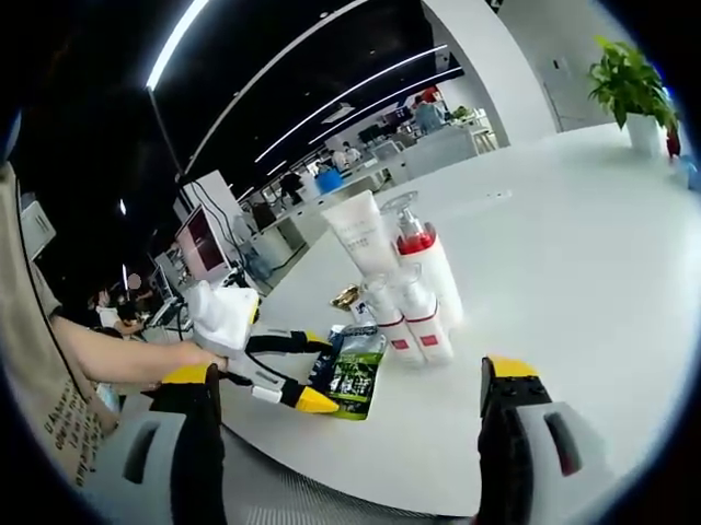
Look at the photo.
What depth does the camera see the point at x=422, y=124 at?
3.402 metres
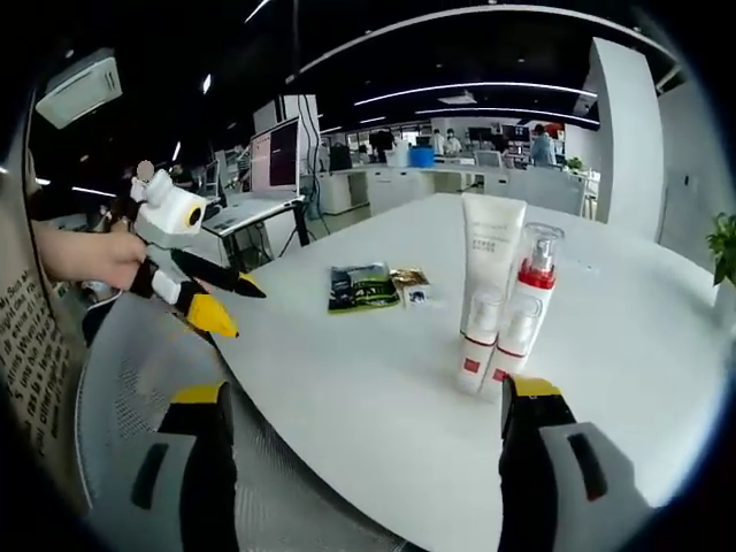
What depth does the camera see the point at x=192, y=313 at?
0.167 metres
